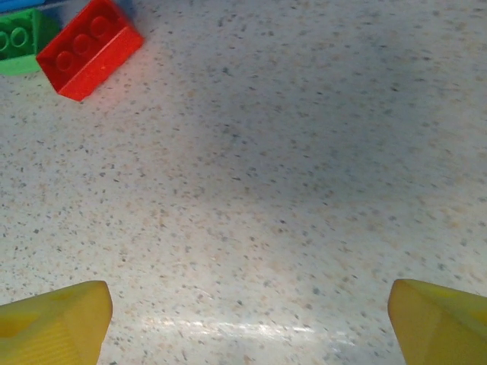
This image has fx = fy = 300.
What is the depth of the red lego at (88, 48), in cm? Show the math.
Physical span ≈ 6.5 cm
Opposite edges: (51, 84), (124, 15)
Span in the image = √((124 - 51)² + (84 - 15)²) = 100 px
Distance = focal length × physical span / span in the image = 300 × 6.5 / 100 = 19.5 cm
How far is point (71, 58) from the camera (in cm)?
18.8
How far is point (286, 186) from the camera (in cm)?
17.7
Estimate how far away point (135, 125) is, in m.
0.201
